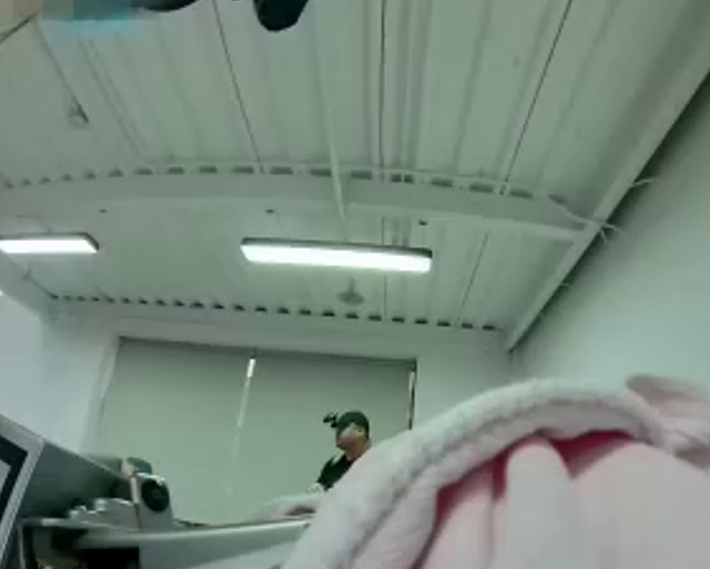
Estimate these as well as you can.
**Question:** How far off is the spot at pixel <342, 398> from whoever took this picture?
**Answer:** 3.85 meters

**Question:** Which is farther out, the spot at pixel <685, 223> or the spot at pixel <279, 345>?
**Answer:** the spot at pixel <279, 345>

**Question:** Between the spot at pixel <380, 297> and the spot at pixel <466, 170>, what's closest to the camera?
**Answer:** the spot at pixel <466, 170>

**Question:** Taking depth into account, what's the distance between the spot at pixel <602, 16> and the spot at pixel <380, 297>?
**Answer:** 2.75 meters

